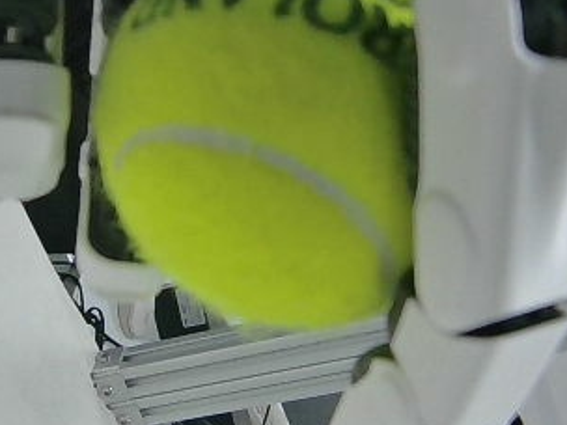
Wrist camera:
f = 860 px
Depth to the spot at pixel (235,219), please.
Options: 33.8 cm | 18.7 cm | 10.3 cm | 5.7 cm
Answer: 10.3 cm
Is the spot at pixel (109,125) nearer the camera than the spot at pixel (28,412) is?
Options: Yes | No
Answer: Yes
Check whether the distance from the camera to the spot at pixel (12,368) is below 100 cm.
Options: No | Yes
Answer: Yes
5 cm — is the spot at pixel (219,280) closer than that to the camera?
Options: No | Yes
Answer: No
How far is the spot at pixel (12,368) from the spot at pixel (28,412)?
Options: 2.1 cm | 3.3 cm
Answer: 3.3 cm
Can you tell how far the spot at pixel (485,370) is from the camera?
Options: 21.8 cm | 10.1 cm
Answer: 10.1 cm
Is the spot at pixel (534,176) less than 10 cm out from the lens?
Options: No | Yes
Answer: Yes
If I drew a straight line from the spot at pixel (485,370) to the spot at pixel (534,176), how long would it be?
Options: 2.6 cm | 6.0 cm | 3.9 cm
Answer: 2.6 cm
